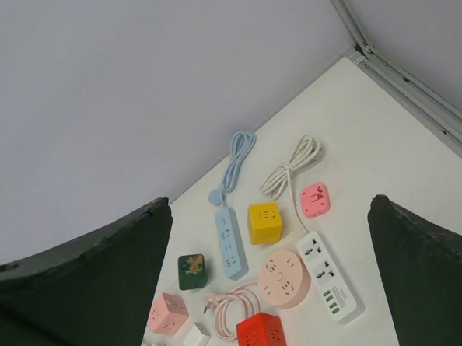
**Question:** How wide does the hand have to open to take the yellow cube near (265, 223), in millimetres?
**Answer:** 65 mm

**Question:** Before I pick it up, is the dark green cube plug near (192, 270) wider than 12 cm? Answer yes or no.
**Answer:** no

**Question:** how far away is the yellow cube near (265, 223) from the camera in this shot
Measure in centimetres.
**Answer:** 65.6 cm

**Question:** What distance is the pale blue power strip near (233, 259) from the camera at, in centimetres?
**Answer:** 70.7 cm

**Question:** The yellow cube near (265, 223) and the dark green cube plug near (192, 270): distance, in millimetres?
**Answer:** 205 mm

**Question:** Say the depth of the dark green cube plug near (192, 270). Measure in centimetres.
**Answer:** 72.3 cm

